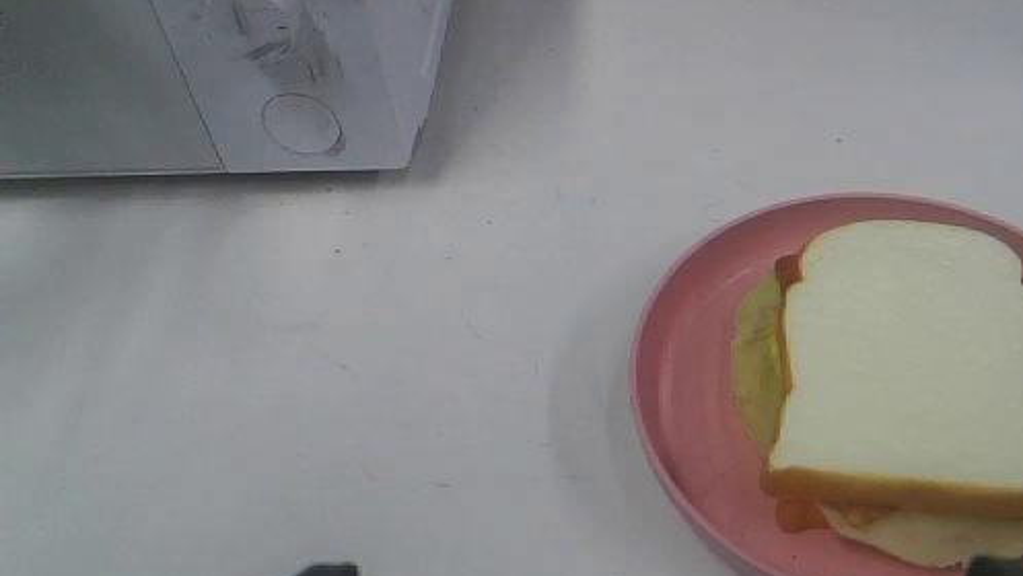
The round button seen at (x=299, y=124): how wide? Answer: 3.5 cm
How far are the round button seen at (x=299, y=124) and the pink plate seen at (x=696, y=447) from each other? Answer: 25.3 cm
